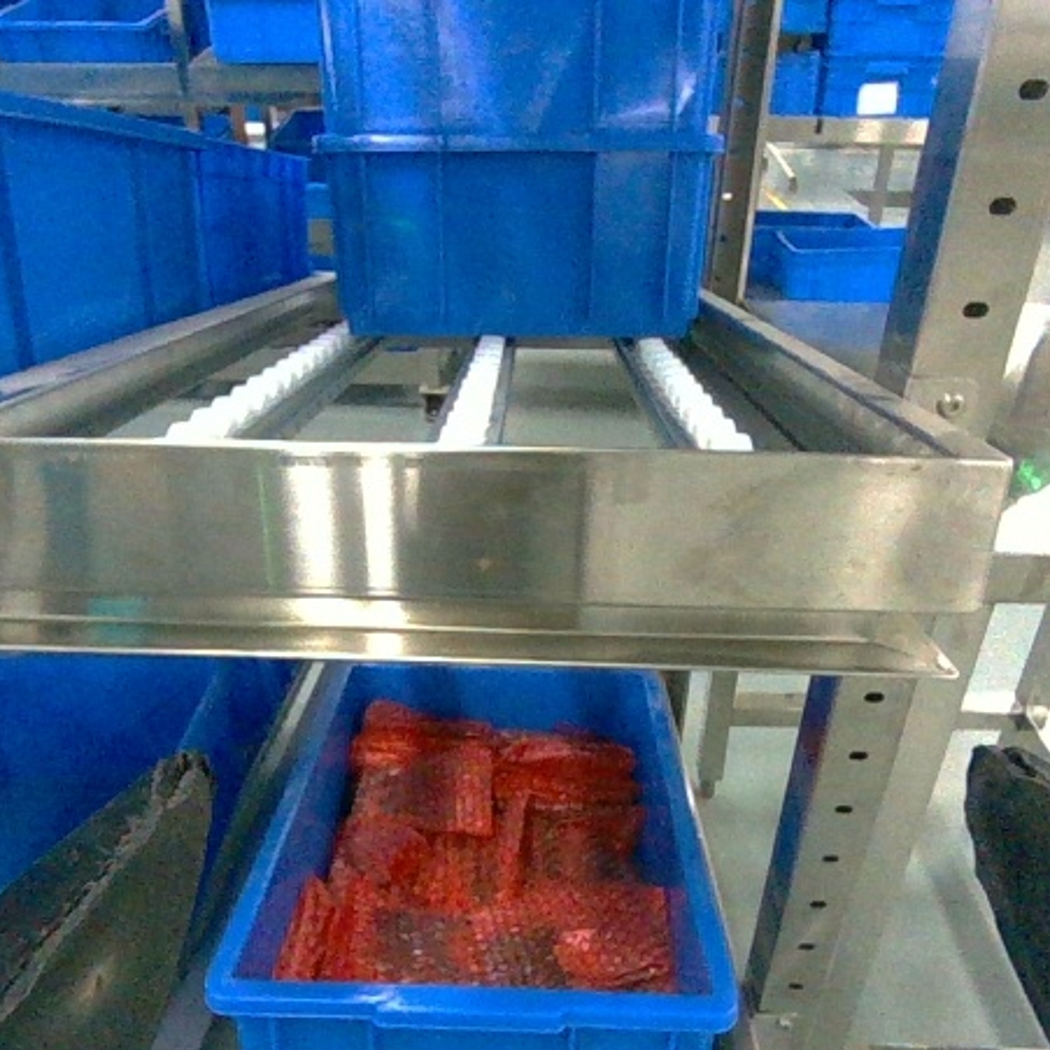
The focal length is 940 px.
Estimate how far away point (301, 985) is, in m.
0.62
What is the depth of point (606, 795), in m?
0.96
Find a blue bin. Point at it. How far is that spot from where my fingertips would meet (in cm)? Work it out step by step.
Where the fingertips would meet: pixel (584, 789), depth ≈ 10.1 cm
Blue bin: pixel (336, 1048), depth ≈ 63.0 cm
Ahead = object depth − fingertip depth = 63.0 − 10.1 = 52.9 cm
Right of the fingertips ≈ -11.9 cm
Down from the fingertips ≈ 29.5 cm
Straight-line distance = √(ahead² + right² + down²) = √(52.9² + (-11.9)² + 29.5²) = 61.7 cm
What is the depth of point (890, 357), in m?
0.51
